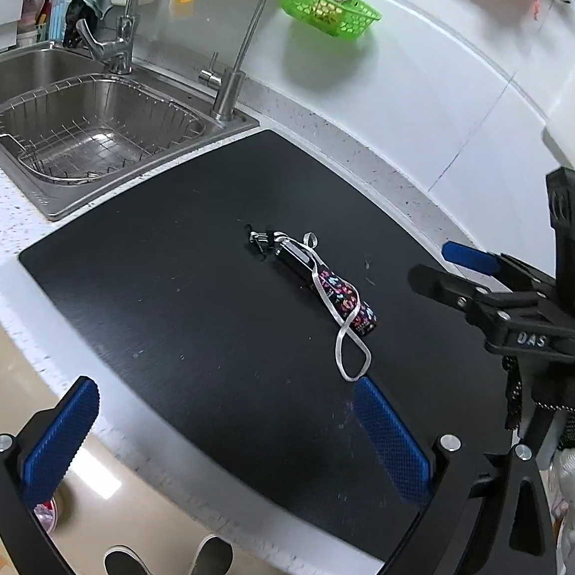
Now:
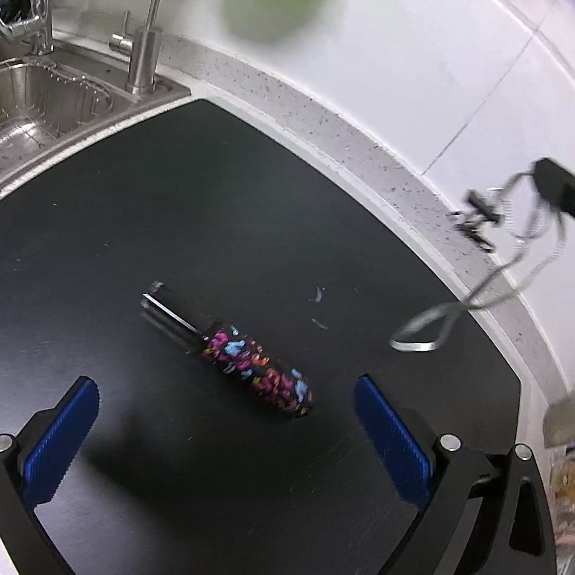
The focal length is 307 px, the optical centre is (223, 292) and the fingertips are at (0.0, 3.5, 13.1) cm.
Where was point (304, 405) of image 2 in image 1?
[371, 322]
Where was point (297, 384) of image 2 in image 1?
[367, 310]
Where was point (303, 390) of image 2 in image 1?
[371, 314]
